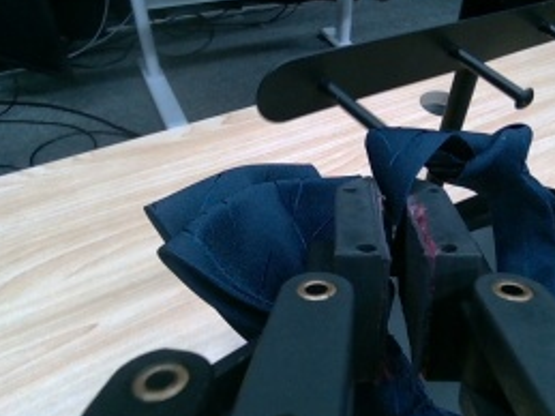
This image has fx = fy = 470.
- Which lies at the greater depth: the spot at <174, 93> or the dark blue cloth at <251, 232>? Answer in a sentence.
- The spot at <174, 93> is the more distant one.
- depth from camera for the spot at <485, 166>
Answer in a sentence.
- The spot at <485, 166> sits about 0.109 m away.
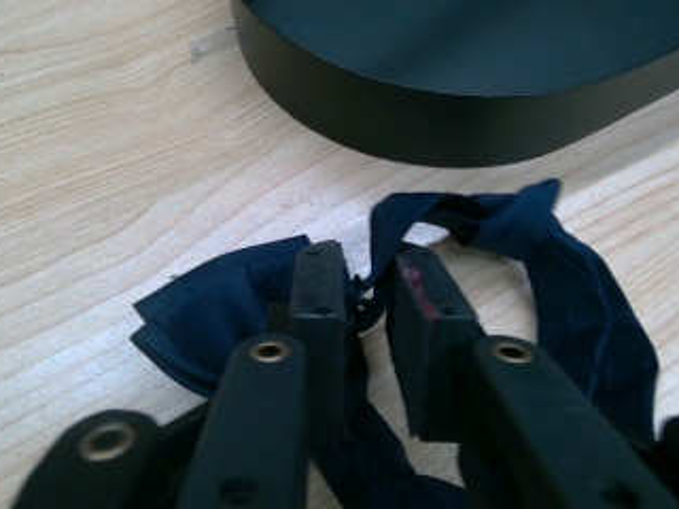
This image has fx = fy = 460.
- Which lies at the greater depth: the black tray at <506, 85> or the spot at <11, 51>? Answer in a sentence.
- The spot at <11, 51> is the more distant one.
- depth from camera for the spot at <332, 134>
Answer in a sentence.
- The spot at <332, 134> sits about 0.145 m away.
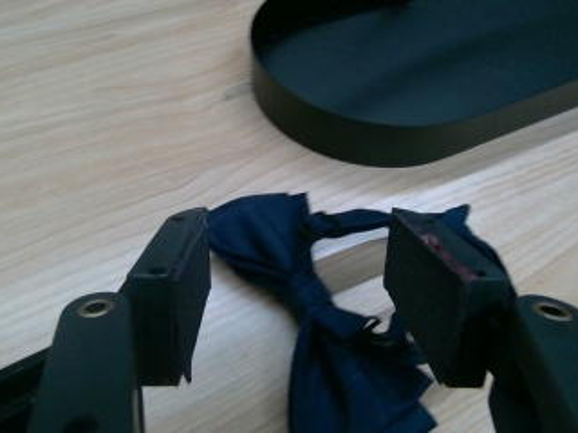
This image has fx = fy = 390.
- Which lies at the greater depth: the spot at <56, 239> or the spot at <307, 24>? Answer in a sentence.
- The spot at <307, 24> is the more distant one.
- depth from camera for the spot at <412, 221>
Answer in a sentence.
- The spot at <412, 221> sits about 0.097 m away.
